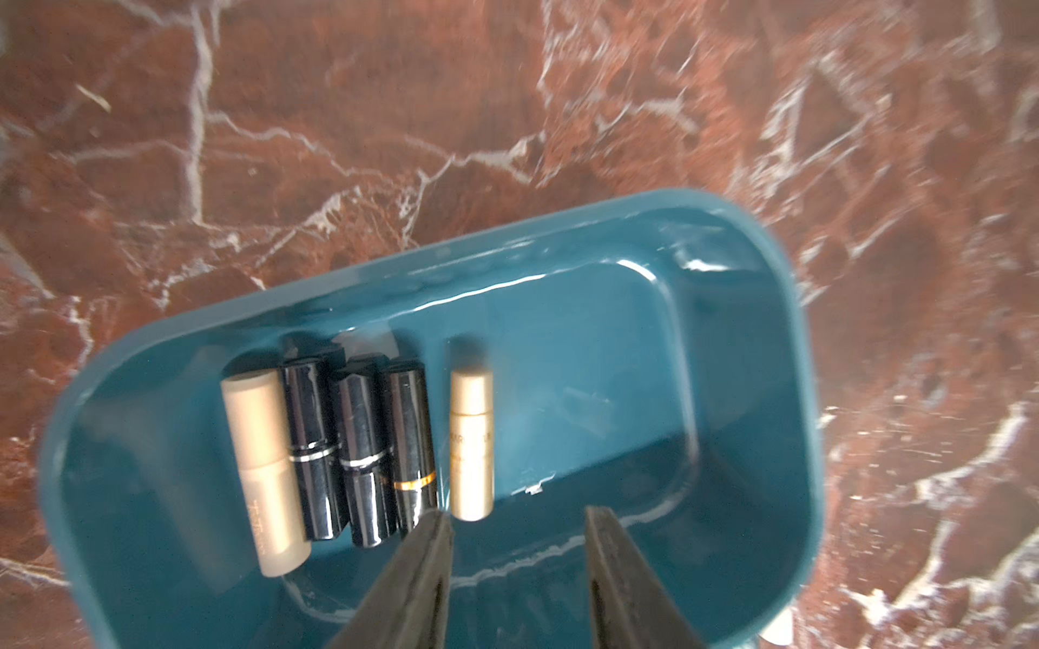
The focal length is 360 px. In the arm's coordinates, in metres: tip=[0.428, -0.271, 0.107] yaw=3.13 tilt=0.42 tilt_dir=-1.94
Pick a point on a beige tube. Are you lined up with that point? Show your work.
Beige tube: at (254, 395)
Spot straight below the gripper: (493, 427)
Gap right in the image ≈ -0.099 m
Gap up in the image ≈ 0.019 m
Image right, in the arm's axes = (cos(yaw), sin(yaw)) = (cos(3.13), sin(3.13)) = (-1.000, 0.012)
Image up, in the arm's axes = (-sin(yaw), cos(yaw)) = (-0.012, -1.000)
Move = gap right · image right + gap up · image up = -0.099 · (-1.000, 0.012) + 0.019 · (-0.012, -1.000) = (0.099, -0.020) m
New position = tip + move = (0.428, -0.271) + (0.099, -0.020) = (0.527, -0.291) m
Distance to move = √(0.099² + (-0.020)²) = 0.101 m
Lined up (within 0.02 m)? 0.101 ≥ 0.02, so no
